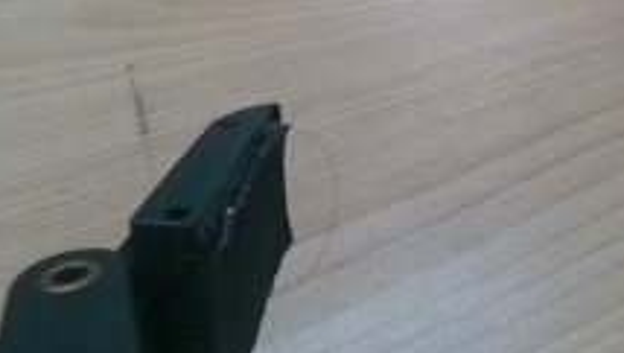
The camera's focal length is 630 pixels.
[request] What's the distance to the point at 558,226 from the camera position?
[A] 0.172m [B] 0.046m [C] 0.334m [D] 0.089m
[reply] A
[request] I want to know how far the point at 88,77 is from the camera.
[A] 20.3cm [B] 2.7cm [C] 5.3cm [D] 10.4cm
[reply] A
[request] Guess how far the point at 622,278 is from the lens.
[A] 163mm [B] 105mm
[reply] A
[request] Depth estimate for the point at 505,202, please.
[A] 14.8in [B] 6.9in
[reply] B
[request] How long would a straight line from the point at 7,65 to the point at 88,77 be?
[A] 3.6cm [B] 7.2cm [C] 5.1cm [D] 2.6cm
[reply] D
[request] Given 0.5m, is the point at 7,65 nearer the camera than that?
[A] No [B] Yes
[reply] B
